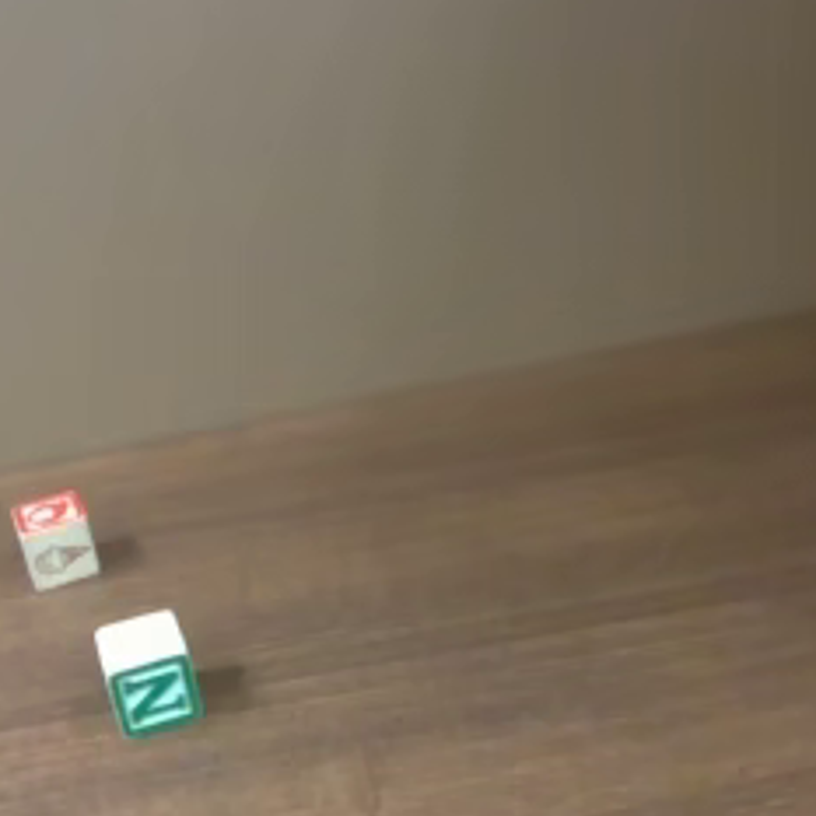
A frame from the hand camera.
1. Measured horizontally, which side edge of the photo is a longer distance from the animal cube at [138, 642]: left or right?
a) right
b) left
a)
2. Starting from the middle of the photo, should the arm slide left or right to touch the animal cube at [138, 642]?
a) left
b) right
a)
